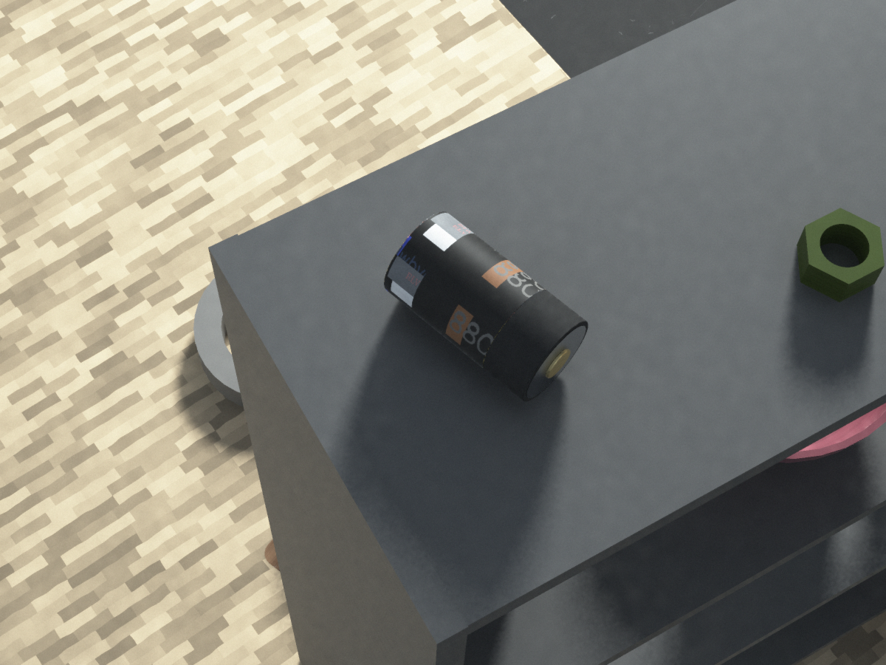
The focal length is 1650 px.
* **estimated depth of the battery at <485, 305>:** 52.5 centimetres
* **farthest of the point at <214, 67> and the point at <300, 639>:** The point at <214, 67>
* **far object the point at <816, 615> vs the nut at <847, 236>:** The point at <816, 615>
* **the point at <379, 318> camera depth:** 55.7 centimetres
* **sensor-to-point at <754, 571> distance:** 70.6 centimetres
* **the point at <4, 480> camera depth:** 110.5 centimetres
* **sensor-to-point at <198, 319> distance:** 113.4 centimetres
